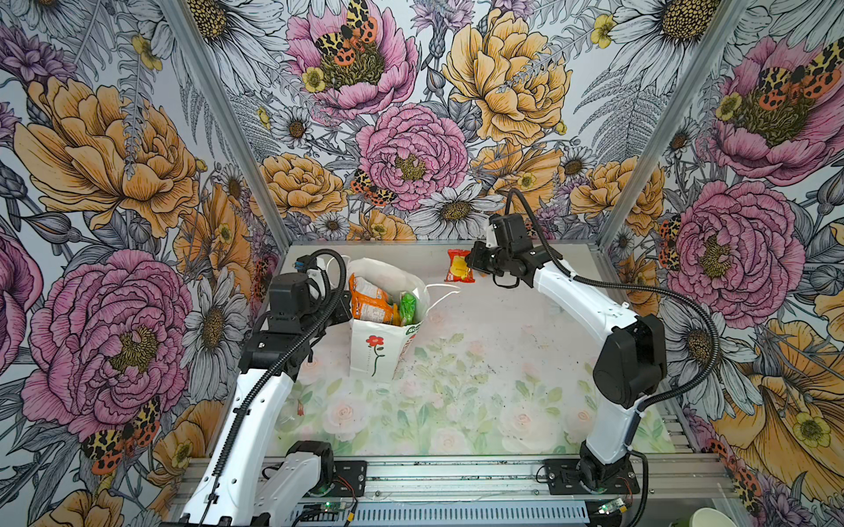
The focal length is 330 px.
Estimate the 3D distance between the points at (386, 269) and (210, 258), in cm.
45.2
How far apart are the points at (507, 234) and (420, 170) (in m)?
0.46
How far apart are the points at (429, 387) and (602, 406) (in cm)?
43.4
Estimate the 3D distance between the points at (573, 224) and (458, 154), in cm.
52.6
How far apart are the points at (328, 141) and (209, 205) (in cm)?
35.7
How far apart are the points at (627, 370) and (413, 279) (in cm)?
48.0
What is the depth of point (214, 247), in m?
0.86
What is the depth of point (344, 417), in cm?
84.0
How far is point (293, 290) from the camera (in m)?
0.53
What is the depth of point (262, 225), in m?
1.11
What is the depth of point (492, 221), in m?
0.71
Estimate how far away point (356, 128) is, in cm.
93.6
